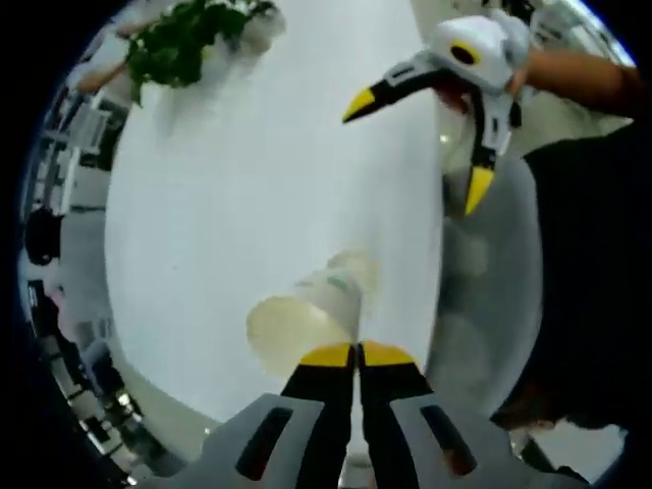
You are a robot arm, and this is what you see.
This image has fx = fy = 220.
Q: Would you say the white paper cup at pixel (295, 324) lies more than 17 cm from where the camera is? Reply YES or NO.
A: NO
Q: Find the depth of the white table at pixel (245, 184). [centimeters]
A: About 38.4 cm from the camera.
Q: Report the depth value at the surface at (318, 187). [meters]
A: I'd say 0.373 m.
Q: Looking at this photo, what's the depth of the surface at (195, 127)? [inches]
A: About 15.3 in.
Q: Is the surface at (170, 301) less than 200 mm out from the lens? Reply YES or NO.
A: NO
